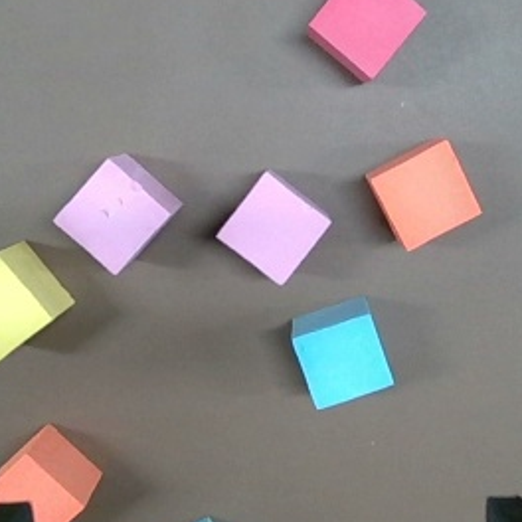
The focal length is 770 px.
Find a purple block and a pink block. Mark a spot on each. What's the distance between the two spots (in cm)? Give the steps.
Purple block: pixel (275, 226), depth ~ 54.6 cm
Pink block: pixel (368, 18), depth ~ 53.0 cm
Difference across the image ~ 15.8 cm
Depth difference = 54.6 - 53.0 = 1.6 cm
Total distance = sqrt(difference across the image**2 + depth difference**2) = sqrt(15.8**2 + 1.6**2) = 15.9 cm
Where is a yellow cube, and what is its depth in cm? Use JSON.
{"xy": [6, 297], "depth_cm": 55.1}
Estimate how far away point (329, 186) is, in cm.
60.4
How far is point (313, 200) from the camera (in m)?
0.606
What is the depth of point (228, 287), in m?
0.614
